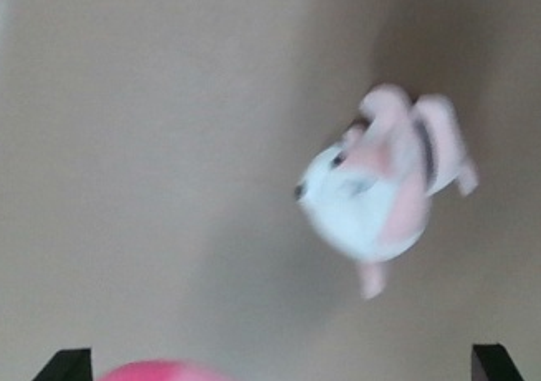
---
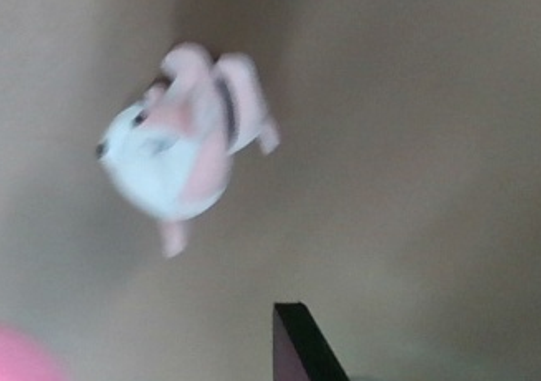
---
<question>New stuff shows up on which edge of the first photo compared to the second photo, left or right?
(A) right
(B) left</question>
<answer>B</answer>
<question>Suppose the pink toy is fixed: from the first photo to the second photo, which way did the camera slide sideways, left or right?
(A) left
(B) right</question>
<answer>B</answer>
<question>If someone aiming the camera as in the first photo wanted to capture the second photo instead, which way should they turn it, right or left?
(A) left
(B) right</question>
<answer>B</answer>
